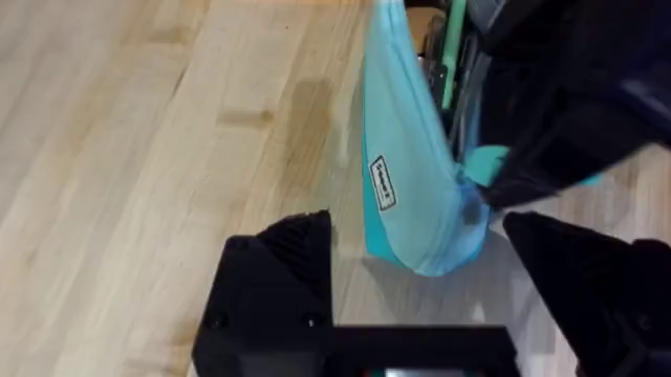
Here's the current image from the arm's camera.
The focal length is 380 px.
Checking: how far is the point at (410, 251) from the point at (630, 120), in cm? 14.1 centimeters
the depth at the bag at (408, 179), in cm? 21.4 centimeters
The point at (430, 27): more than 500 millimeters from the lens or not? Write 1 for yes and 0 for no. 0
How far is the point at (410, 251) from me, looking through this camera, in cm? 22.6 centimeters
